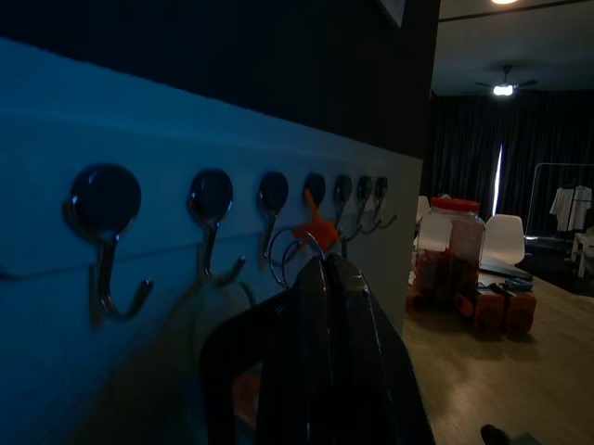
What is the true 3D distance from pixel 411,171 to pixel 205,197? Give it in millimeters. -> 325 mm
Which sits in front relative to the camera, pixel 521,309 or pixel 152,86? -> pixel 152,86
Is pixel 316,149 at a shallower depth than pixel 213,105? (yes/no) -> no
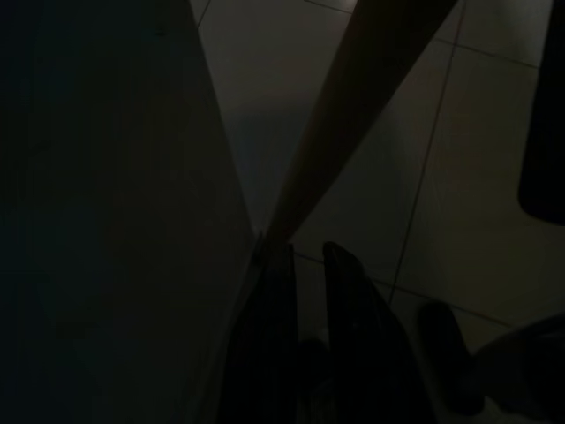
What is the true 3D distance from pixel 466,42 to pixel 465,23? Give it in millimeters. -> 51 mm
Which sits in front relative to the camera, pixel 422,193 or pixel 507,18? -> pixel 422,193
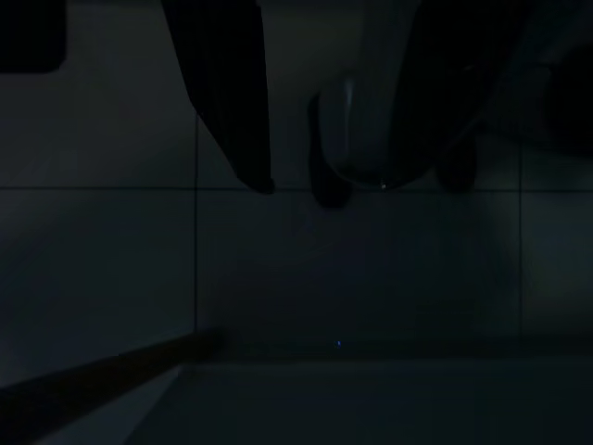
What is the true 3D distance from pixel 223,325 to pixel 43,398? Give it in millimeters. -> 360 mm
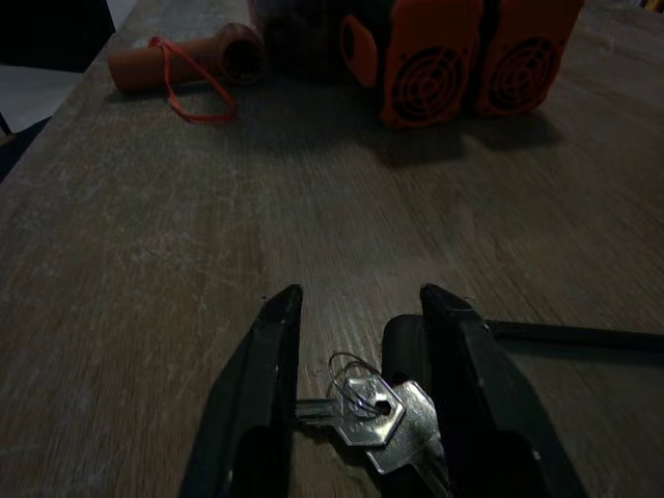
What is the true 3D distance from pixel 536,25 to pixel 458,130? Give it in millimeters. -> 74 mm
